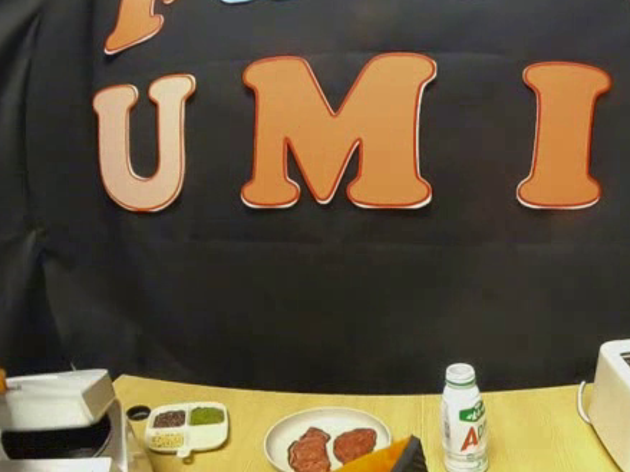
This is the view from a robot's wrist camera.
Please report the distance between the lens and the small condiment tray at 187,425. Answer: 752 mm
is the small bottle at 465,421 further away than 1000 mm from cam Answer: nope
How much distance separates the camera from the surface at 497,372? Answer: 831 mm
The surface at 490,40 is less than 1800 mm from camera, true? Answer: yep
Between the small bottle at 465,421 and the small condiment tray at 187,425, how far is it? Answer: 516 mm
More than 300 mm between the camera and the surface at 566,330? Answer: yep
Can you measure the surface at 228,243 to the surface at 497,372? Answer: 620 mm
